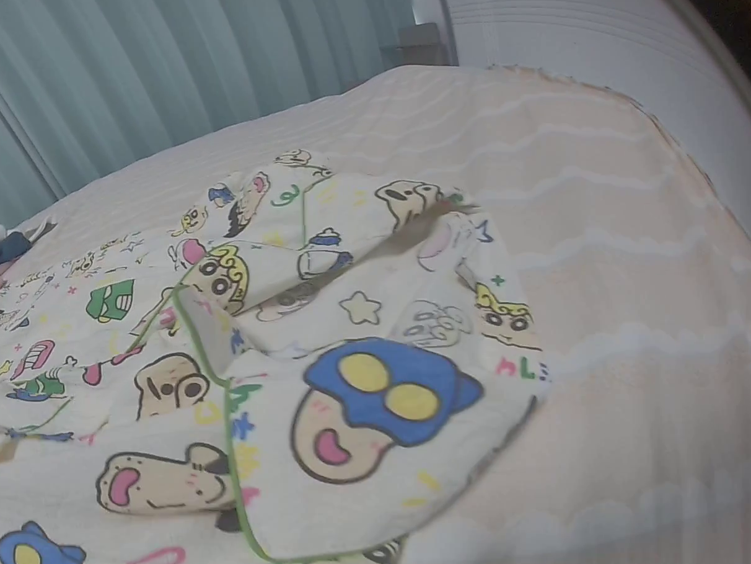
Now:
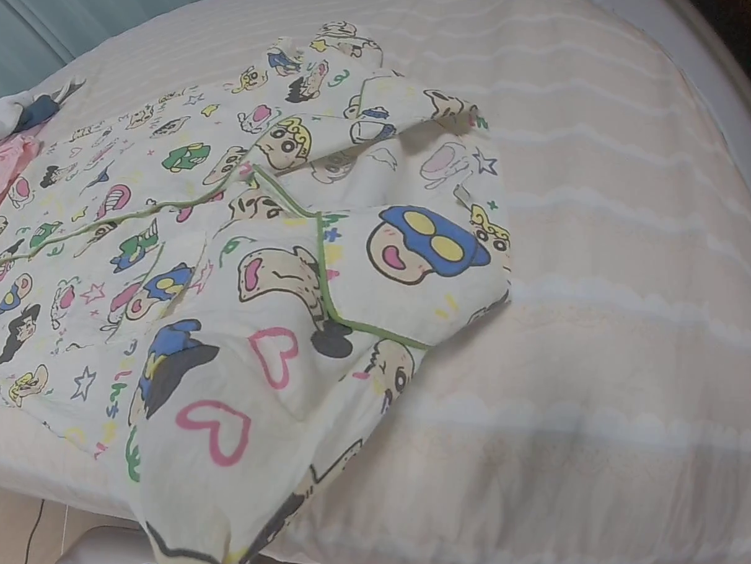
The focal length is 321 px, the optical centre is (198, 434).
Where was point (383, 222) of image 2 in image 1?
moved
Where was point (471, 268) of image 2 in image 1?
moved
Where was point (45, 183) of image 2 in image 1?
out of view
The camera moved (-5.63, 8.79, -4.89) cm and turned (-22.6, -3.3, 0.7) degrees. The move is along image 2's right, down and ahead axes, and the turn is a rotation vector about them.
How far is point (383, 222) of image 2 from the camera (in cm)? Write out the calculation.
In image 1: it moved, so can't triangulate
Depth by eye ~ 11.3 cm
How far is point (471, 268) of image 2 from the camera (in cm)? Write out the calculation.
In image 1: it moved, so can't triangulate
Depth by eye ~ 10.2 cm
